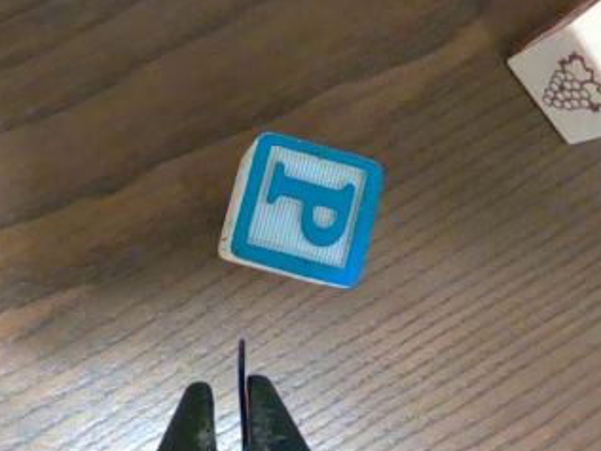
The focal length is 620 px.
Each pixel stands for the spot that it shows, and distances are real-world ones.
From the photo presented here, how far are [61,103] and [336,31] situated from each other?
79 millimetres

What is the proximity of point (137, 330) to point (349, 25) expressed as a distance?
10.4cm

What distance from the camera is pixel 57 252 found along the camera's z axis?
0.510ft

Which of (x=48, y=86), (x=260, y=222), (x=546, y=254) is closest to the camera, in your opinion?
(x=260, y=222)

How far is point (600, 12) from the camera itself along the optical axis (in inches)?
6.19

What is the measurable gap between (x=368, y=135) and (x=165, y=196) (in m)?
0.059

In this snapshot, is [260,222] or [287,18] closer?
[260,222]

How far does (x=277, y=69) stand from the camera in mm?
172

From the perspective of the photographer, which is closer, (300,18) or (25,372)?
(25,372)

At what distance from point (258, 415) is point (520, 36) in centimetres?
15.1

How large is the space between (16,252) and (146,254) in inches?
1.35

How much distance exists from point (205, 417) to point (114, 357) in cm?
8.6

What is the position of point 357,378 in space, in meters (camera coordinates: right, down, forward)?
(0.015, 0.041, 0.170)

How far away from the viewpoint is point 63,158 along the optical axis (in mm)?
157

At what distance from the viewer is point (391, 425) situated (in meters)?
0.171

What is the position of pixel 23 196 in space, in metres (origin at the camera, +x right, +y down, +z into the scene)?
(-0.073, -0.008, 0.154)

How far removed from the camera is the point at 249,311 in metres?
0.165

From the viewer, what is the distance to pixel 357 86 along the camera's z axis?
17.6 cm

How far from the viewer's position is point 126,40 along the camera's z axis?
0.163 m

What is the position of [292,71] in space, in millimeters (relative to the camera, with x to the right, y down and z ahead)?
(-3, -43, 173)

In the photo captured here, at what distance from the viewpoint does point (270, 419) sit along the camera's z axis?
0.259ft

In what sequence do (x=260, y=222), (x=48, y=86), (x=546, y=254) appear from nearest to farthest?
(x=260, y=222) < (x=48, y=86) < (x=546, y=254)
